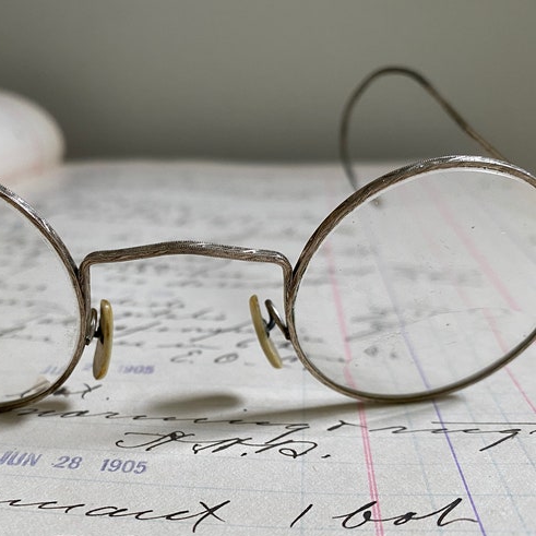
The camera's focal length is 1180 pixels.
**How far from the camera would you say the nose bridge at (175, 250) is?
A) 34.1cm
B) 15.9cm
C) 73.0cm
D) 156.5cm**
B

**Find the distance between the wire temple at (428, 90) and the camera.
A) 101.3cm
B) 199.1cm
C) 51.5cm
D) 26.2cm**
D

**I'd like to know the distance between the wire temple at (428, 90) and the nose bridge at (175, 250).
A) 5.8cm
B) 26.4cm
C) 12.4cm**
C

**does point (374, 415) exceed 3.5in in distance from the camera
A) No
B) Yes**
B

